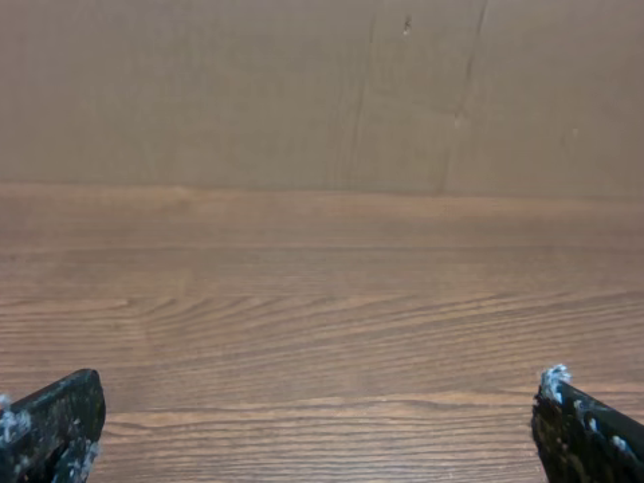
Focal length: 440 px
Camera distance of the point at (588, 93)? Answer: around 62.4cm
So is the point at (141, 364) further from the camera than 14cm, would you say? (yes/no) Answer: yes
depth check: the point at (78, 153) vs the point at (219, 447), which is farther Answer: the point at (78, 153)
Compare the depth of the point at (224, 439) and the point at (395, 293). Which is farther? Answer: the point at (395, 293)
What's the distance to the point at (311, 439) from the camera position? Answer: around 27.8cm
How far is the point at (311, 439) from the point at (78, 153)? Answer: around 48.0cm
